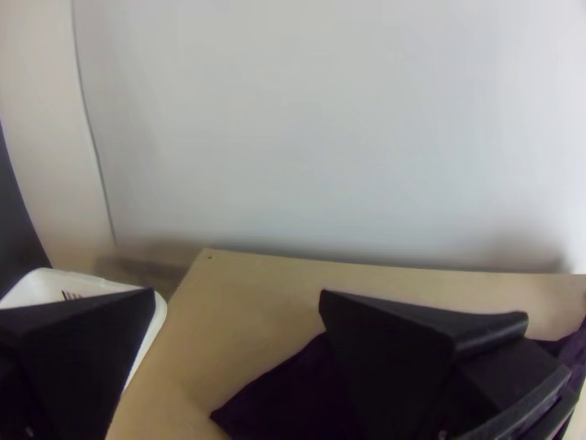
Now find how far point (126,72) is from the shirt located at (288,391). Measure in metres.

0.673 metres

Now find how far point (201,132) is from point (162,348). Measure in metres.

0.418 metres

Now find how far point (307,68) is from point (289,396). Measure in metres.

0.502 metres

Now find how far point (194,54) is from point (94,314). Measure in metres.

0.545 metres

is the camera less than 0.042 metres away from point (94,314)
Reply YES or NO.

NO

